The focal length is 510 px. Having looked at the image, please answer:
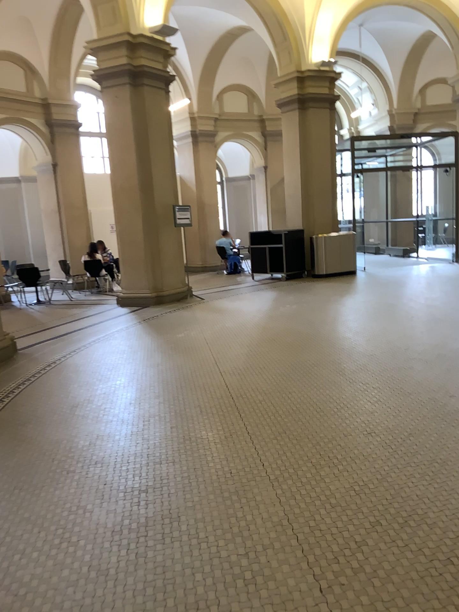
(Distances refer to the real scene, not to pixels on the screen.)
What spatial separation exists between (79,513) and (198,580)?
84 centimetres

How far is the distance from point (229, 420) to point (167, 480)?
0.88 m

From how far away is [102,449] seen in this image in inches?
130

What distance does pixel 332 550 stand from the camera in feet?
7.07

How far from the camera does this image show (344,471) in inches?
110

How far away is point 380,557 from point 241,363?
297 cm

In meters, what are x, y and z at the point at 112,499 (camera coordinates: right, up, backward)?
(-0.62, -1.03, -2.68)

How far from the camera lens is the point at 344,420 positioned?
3484mm

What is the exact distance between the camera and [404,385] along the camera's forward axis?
4133 mm

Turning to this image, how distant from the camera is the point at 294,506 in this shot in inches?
98.0

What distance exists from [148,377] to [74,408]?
0.83m

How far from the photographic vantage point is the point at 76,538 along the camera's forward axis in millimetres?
2369

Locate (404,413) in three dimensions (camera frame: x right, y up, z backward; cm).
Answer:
(121, -76, -354)

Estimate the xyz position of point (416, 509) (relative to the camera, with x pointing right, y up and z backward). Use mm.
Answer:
(876, -968, -2402)

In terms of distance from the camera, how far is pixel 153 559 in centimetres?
218

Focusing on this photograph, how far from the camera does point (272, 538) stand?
2.26 m
